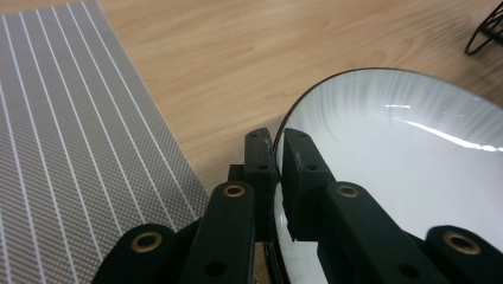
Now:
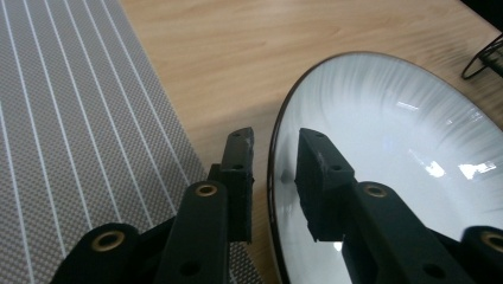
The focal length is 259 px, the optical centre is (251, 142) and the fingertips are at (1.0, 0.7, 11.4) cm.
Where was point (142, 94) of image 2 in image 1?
[136, 112]
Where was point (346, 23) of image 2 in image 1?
[337, 15]
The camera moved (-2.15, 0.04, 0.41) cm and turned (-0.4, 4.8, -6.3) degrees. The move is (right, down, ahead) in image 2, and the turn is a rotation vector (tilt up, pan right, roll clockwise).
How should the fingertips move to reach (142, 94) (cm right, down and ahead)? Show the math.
Match in image 1: (136, 112)
Lens distortion: small
Corrected for the turn = (136, 112) rotated by (0.4, -4.8, 6.3) degrees = (113, 95)
Shift in x = 113 - 142 = -29 px
Pixels from centre = 113 - 251 = -138 px
Depth = (focal length * move right - pixels from centre * move ahead) / shift = (259 * (-2.15) - (-138) * 0.41) / (-29) = (-556.85 - (-56.58)) / (-29) = -500.27 / (-29) = 17.3 cm
Right of the camera = (x - centre x) * depth / focal length = (142 - 251) * 17.3 / 259 = -7.3 cm
Down from the camera = (y - centre y) * depth / focal length = (94 - 142) * 17.3 / 259 = -3.2 cm
Offset = (right, down, depth) - fingertips = (-7.3, -3.2, 17.3) - (1.0, 0.7, 11.4) = (-8.3, -3.9, 5.9) cm
Between the fingers? no
